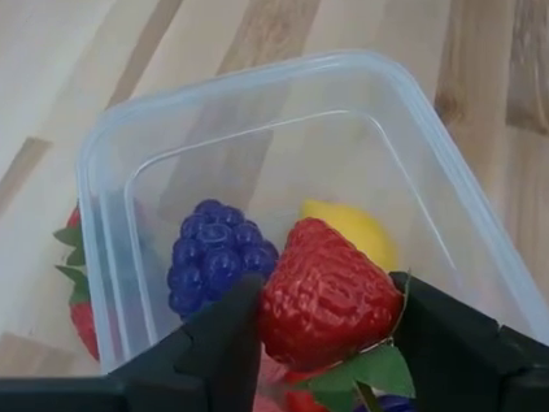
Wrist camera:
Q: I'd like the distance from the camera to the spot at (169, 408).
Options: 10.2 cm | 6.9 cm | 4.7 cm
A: 4.7 cm
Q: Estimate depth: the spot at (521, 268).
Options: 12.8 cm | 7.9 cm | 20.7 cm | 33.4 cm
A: 12.8 cm
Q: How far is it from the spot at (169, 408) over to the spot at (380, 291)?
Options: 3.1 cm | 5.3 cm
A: 5.3 cm
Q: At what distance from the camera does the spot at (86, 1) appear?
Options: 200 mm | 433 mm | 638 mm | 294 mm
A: 294 mm
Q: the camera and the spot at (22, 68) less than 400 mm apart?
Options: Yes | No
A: Yes
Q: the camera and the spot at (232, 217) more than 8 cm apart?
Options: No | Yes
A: Yes
